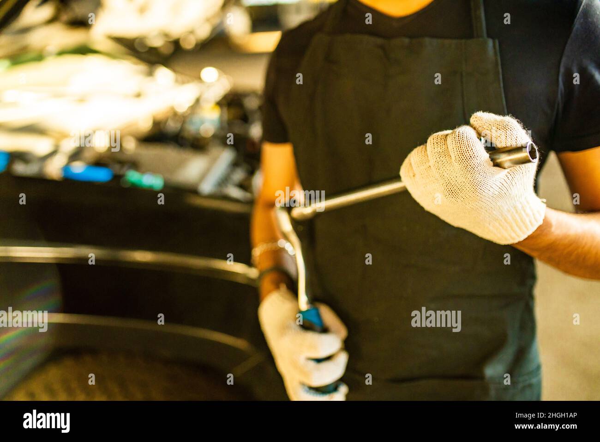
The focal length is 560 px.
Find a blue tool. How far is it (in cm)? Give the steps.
Position in the image: (304, 300)
Opposite edges: (282, 206), (329, 392)
Size in the image = sqrt((329 - 282)^2 + (392 - 206)^2) = 192 px
Actual size ≈ 26.0 cm
Depth = focal length * actual size / size in the image = 560 * 26.0 / 192 = 75.8 cm
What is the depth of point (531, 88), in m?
0.639
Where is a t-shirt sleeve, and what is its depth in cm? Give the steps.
Position in the image: (272, 107)
Opposite edges: (271, 54), (273, 142)
Size in the image = sqrt((273 - 271)^2 + (142 - 54)^2) = 88 px
Actual size ≈ 13.0 cm
Depth = focal length * actual size / size in the image = 560 * 13.0 / 88 = 82.7 cm
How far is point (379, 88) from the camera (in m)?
0.714
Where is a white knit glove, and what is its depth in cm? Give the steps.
Position in the image: (476, 180)
Opposite edges: (422, 145), (540, 222)
Size in the image = sqrt((540 - 422)^2 + (222 - 145)^2) = 141 px
Actual size ≈ 15.1 cm
Depth = focal length * actual size / size in the image = 560 * 15.1 / 141 = 60.0 cm
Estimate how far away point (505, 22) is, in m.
0.659
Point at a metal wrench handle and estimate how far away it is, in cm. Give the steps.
Position in the image: (399, 186)
Opposite edges: (291, 213), (536, 150)
Size in the image = sqrt((536 - 291)^2 + (213 - 150)^2) = 253 px
Actual size ≈ 29.3 cm
Depth = focal length * actual size / size in the image = 560 * 29.3 / 253 = 64.9 cm
